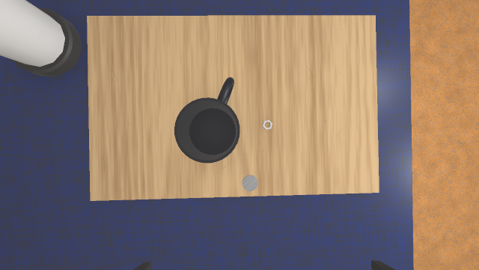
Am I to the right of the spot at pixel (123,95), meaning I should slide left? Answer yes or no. yes
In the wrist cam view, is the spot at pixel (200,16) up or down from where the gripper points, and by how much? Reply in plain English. About 0.238 m up.
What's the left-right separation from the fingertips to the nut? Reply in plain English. It's 0.034 m to the right.
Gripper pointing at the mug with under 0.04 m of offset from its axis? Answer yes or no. no
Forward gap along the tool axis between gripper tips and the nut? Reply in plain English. Around 0.239 m to go.
